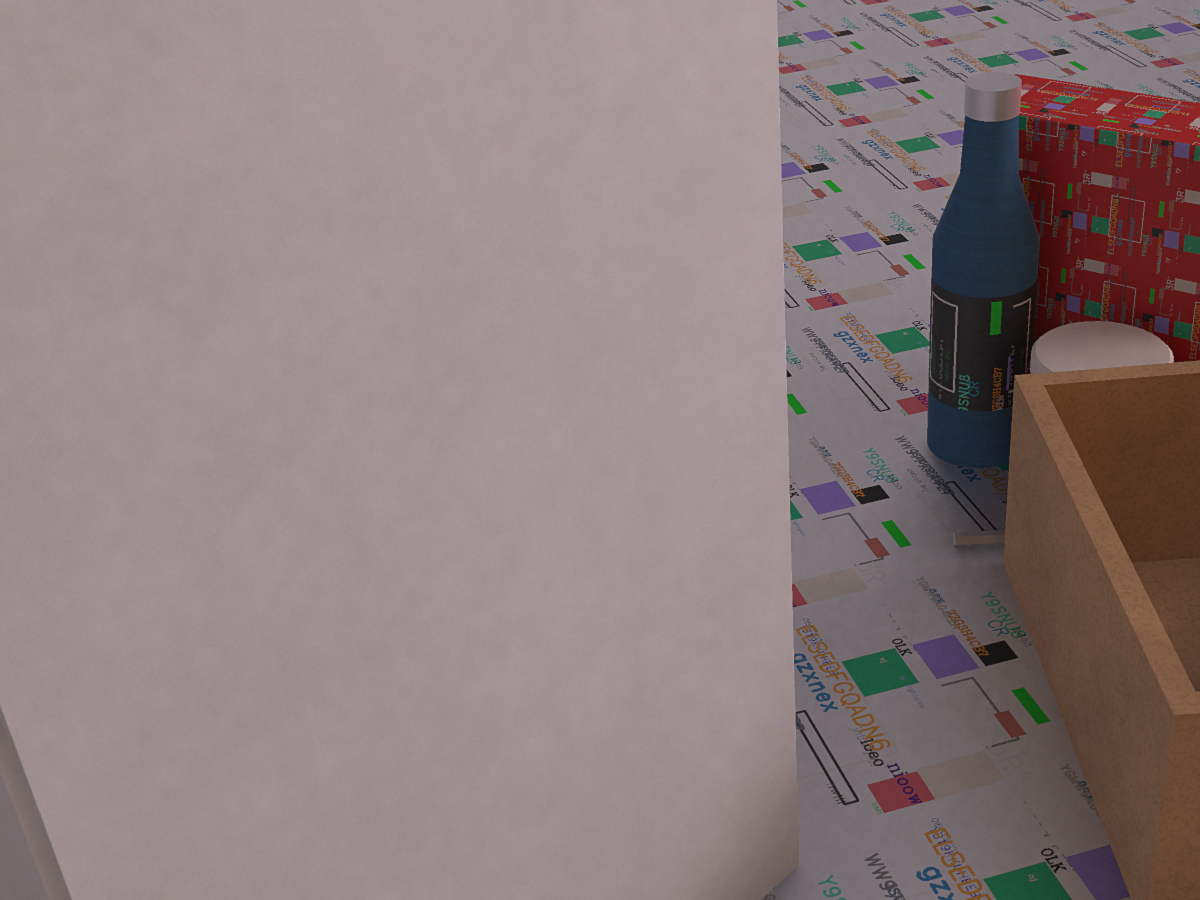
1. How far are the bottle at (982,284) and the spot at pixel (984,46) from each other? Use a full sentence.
The 3D distance between the bottle at (982,284) and the spot at pixel (984,46) comes to 774 mm.
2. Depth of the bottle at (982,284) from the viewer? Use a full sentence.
From the viewpoint of this photo, the bottle at (982,284) is 912 mm away.
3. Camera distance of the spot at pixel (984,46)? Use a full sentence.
In this image, the depth of the spot at pixel (984,46) is roughly 1604 mm.
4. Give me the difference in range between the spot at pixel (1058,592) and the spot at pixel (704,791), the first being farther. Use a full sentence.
Along the optical axis, the spot at pixel (1058,592) is offset behind the spot at pixel (704,791) by 132 mm.
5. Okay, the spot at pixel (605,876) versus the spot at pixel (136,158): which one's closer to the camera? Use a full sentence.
From the camera's viewpoint, the closer of the spot at pixel (605,876) and the spot at pixel (136,158) is the spot at pixel (136,158).
